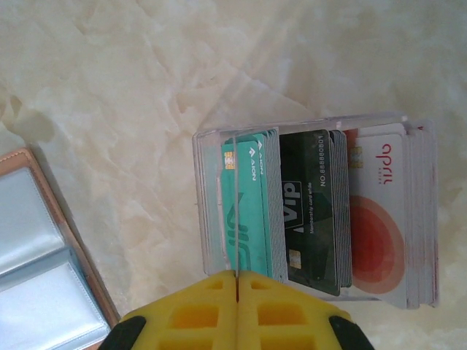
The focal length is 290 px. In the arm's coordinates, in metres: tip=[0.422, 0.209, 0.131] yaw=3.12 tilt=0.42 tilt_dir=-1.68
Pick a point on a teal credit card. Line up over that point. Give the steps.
Teal credit card: at (253, 253)
Spot straight below the gripper: (228, 231)
Error right in the image ≈ 0.015 m
Error up in the image ≈ -0.011 m
Image right, in the arm's axes = (cos(yaw), sin(yaw)) = (cos(3.12), sin(3.12)) = (-1.000, 0.022)
Image up, in the arm's axes = (-sin(yaw), cos(yaw)) = (-0.022, -1.000)
Move = error right × image right + error up × image up = 0.015 × (-1.000, 0.022) + (-0.011) × (-0.022, -1.000) = (-0.015, 0.011) m
Goal = tip + move = (0.422, 0.209) + (-0.015, 0.011) = (0.407, 0.220) m
Length of the move = √((-0.015)² + 0.011²) = 0.019 m
Lined up already (within 0.02 m)? 0.019 < 0.02, so yes
